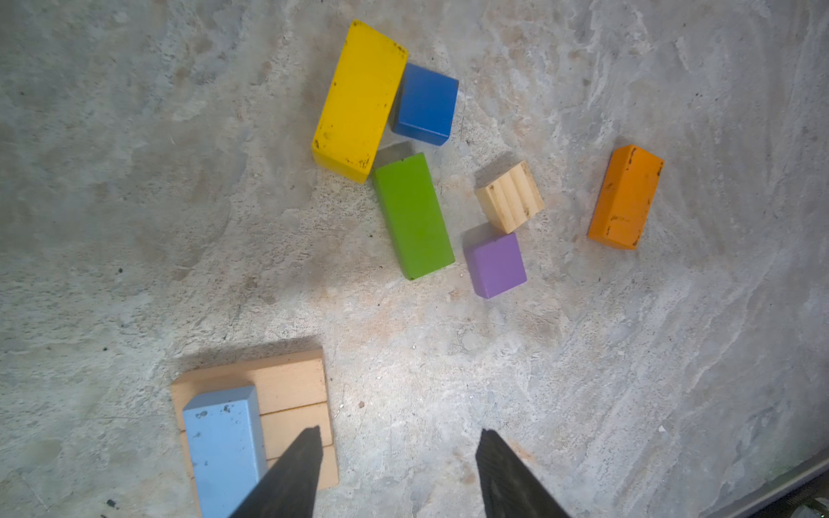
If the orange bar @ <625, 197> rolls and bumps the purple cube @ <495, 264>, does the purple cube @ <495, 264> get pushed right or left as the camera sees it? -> Left
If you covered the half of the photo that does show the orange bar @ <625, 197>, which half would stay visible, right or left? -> Left
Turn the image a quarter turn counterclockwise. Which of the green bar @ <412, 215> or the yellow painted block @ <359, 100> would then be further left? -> The yellow painted block
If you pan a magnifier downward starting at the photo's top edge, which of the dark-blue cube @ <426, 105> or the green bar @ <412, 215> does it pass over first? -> The dark-blue cube
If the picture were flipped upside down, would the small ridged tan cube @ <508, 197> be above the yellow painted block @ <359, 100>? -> Yes
